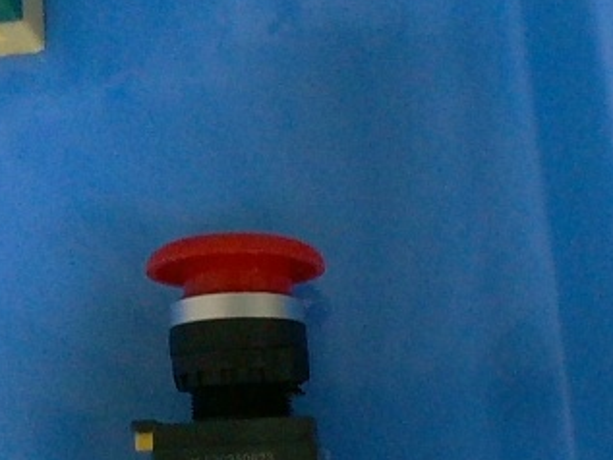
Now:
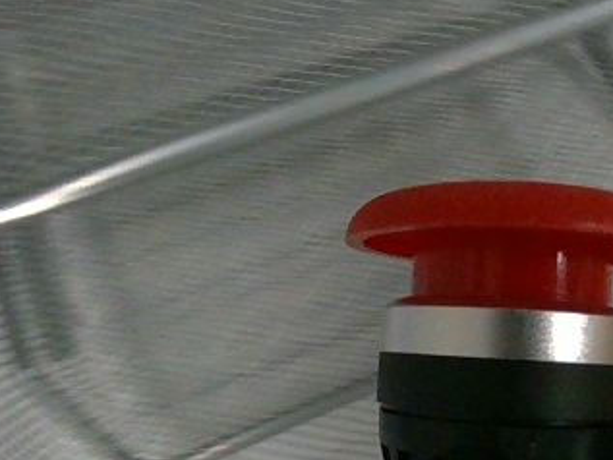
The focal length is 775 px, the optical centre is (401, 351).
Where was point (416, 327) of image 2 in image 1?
moved
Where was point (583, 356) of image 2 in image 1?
moved
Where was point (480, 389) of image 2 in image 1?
moved
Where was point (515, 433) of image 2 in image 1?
moved
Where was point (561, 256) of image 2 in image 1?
moved
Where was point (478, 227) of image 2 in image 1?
moved
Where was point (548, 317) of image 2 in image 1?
moved
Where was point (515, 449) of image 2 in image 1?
moved
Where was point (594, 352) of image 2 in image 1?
moved
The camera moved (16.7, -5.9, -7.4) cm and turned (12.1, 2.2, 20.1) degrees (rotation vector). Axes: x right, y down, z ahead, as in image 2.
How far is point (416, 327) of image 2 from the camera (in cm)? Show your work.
In image 1: it moved, so can't triangulate
Depth by eye ≈ 8.2 cm
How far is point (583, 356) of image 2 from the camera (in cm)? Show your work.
In image 1: it moved, so can't triangulate
Depth by eye ≈ 7.8 cm
